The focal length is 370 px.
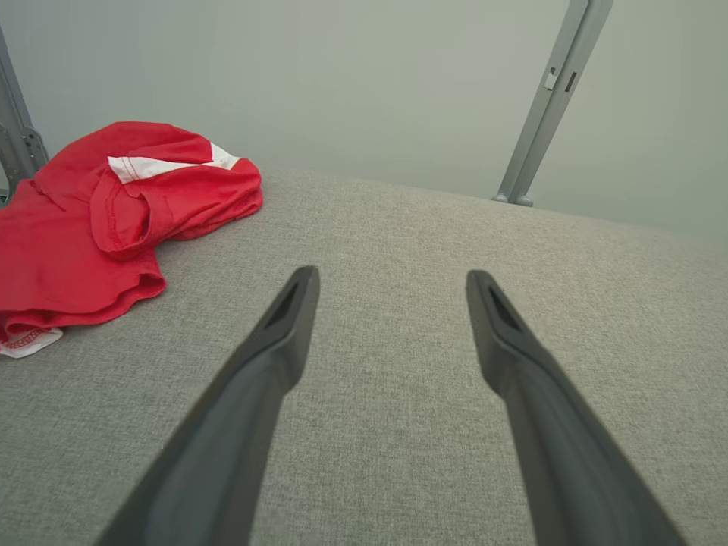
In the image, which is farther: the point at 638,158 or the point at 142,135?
the point at 638,158

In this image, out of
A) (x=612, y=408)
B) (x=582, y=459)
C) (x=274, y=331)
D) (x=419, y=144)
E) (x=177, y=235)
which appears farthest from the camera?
(x=419, y=144)

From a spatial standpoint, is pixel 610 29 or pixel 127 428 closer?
pixel 127 428

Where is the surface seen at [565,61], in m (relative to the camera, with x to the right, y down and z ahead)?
(0.321, -0.338, 0.556)

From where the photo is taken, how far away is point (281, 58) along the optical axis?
0.52 metres

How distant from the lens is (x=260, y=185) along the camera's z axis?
1.261ft

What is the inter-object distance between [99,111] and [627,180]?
937 millimetres

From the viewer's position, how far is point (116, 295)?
0.784 feet

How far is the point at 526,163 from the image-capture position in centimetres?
66.8

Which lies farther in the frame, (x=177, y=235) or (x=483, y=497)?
(x=177, y=235)

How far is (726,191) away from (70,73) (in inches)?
46.84

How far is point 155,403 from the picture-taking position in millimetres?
202

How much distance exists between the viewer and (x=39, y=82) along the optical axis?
21.53 inches

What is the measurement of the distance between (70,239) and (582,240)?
0.47 m

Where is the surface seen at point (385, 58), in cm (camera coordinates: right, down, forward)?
(3.2, -32.0, 53.4)

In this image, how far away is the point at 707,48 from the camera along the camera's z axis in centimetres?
53.3

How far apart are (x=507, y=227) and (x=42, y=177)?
444 mm

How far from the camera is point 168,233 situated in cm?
27.8

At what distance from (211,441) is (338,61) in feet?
1.90

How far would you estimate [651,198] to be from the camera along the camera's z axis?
704 mm

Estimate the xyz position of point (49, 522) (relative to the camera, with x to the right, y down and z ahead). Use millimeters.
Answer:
(-138, 110, 161)

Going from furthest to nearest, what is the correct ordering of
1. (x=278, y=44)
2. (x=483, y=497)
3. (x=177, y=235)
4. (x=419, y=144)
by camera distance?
1. (x=419, y=144)
2. (x=278, y=44)
3. (x=177, y=235)
4. (x=483, y=497)

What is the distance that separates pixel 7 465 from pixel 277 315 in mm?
187
